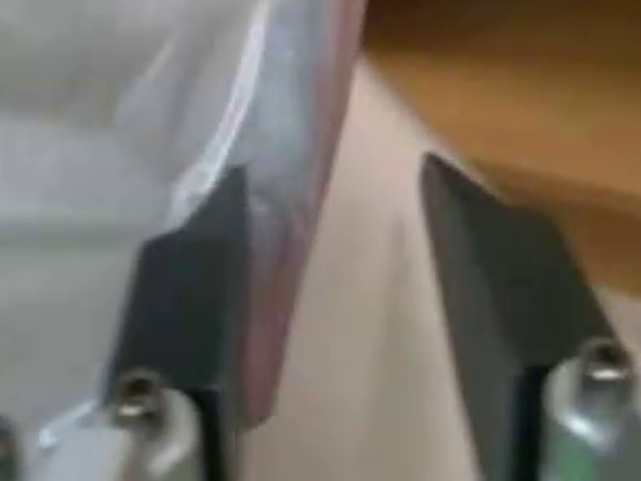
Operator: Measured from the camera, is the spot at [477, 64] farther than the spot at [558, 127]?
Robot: Yes.
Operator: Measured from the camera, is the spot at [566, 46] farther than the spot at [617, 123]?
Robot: Yes.
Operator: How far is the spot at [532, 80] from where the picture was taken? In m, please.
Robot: 0.573
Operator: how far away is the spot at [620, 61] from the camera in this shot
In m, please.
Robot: 0.548
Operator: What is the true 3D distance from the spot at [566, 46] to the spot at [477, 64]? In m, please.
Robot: 0.067
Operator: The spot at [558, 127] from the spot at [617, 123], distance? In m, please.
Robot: 0.036
